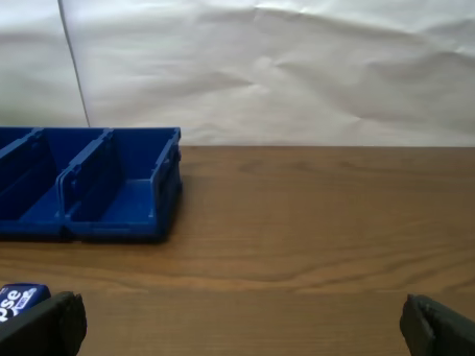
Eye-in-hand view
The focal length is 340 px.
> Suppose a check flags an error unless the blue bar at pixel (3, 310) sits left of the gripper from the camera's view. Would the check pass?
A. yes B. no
A. yes
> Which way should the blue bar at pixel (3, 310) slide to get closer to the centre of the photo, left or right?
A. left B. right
B. right
